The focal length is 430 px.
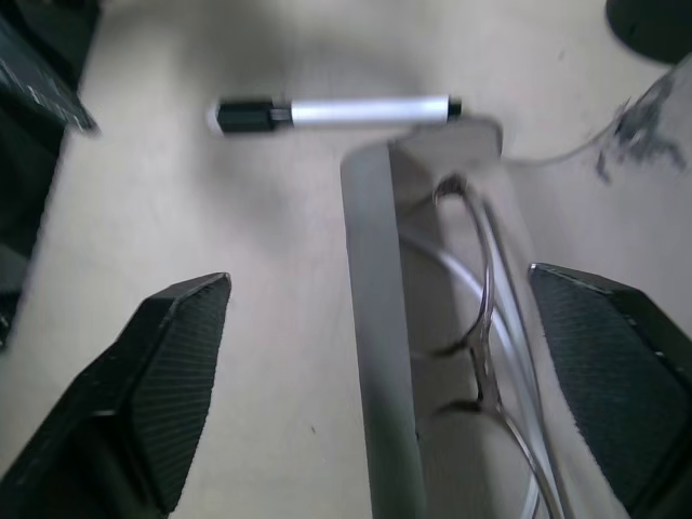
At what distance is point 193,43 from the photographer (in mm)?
234

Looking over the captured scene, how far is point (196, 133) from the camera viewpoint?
206 millimetres

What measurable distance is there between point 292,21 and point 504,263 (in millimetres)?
172

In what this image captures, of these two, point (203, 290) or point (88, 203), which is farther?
point (88, 203)

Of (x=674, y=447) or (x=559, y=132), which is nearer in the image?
(x=674, y=447)

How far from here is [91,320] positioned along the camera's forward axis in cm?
17.5

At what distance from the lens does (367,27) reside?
0.699 ft

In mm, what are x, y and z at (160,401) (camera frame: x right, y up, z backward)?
(-27, -22, -65)

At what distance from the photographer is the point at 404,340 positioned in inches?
4.45

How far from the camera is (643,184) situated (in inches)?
5.95

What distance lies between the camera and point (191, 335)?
0.256 ft

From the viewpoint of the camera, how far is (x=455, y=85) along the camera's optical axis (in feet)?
0.619

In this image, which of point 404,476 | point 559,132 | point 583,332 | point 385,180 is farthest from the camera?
point 559,132

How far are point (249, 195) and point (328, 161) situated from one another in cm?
3.7

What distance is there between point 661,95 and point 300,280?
6.19 inches

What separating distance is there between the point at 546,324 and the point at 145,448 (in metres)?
0.082

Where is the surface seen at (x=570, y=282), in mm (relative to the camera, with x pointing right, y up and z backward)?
(47, -5, -86)

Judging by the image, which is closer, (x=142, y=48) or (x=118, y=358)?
(x=118, y=358)

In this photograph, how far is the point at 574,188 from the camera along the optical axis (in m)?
0.155

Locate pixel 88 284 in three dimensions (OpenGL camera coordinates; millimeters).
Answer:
(-108, -12, -182)

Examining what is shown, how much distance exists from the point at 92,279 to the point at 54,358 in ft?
0.113

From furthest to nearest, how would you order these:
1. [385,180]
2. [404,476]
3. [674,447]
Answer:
1. [385,180]
2. [404,476]
3. [674,447]

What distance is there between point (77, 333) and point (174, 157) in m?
0.089
